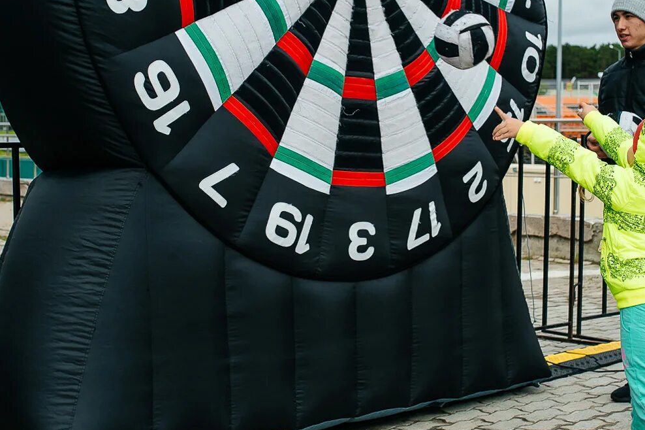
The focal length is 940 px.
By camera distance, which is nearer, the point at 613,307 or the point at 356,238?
the point at 356,238

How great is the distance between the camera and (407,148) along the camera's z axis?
4.55 m

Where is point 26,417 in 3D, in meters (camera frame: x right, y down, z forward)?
(-1.09, 0.75, 3.61)

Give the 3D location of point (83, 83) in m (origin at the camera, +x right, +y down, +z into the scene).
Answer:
(-0.89, -0.49, 3.57)

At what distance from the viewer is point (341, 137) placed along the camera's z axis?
4.34m

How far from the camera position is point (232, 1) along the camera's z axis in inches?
154

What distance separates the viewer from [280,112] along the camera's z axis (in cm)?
411

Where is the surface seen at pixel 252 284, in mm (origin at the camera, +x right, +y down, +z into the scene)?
(-297, 297, 4069)

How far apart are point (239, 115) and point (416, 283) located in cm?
129

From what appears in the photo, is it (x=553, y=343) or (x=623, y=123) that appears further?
(x=553, y=343)

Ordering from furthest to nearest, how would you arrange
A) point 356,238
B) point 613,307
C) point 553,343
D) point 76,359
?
point 613,307 > point 553,343 > point 356,238 > point 76,359

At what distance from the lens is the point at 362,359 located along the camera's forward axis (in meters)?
4.44

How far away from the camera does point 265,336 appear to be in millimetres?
4104

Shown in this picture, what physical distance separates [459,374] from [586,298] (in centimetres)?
497

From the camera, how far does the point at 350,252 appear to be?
436 cm

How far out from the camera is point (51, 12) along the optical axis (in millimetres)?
3495

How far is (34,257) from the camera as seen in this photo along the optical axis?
12.3 ft

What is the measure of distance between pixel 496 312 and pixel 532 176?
1031cm

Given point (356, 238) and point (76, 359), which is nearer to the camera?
point (76, 359)

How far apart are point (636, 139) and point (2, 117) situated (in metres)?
39.9

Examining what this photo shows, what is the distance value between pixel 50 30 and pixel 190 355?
1.38m

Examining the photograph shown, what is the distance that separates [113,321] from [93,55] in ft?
3.30

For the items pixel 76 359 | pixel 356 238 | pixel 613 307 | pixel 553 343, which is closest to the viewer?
pixel 76 359
